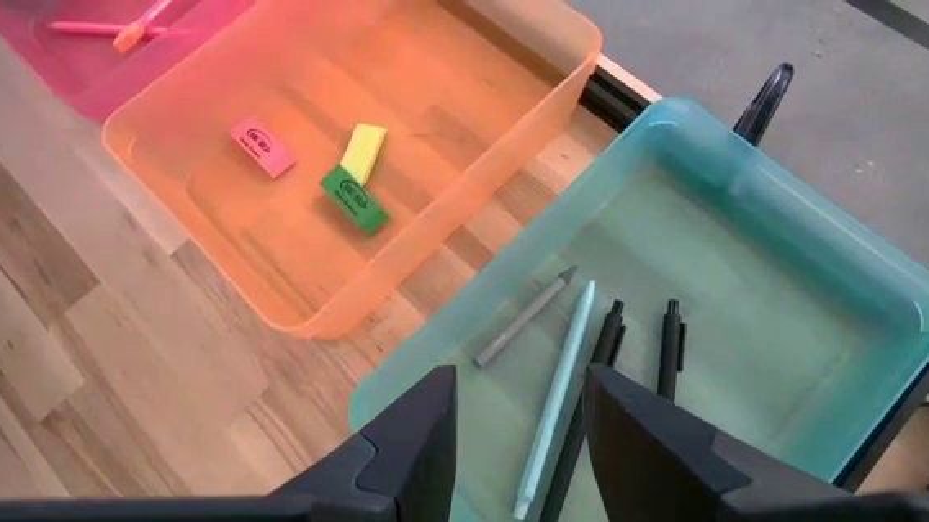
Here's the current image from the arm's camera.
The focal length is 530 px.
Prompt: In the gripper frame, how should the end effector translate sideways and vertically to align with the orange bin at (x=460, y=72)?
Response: 2.4 centimeters to the left and 7.3 centimeters up

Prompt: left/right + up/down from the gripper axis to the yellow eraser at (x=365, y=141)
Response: 8.9 centimeters to the left and 2.7 centimeters up

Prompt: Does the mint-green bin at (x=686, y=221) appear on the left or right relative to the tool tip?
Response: right

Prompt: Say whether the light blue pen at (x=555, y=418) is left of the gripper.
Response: no

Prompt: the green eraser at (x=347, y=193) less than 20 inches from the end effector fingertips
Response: yes

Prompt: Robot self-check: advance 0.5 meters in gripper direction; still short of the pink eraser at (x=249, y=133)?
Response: no

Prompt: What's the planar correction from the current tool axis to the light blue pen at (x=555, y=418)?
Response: 3.5 centimeters to the right and 12.0 centimeters down

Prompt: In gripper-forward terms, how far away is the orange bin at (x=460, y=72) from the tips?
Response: 32.5 centimeters

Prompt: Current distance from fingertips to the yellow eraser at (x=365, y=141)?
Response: 30.0 centimeters

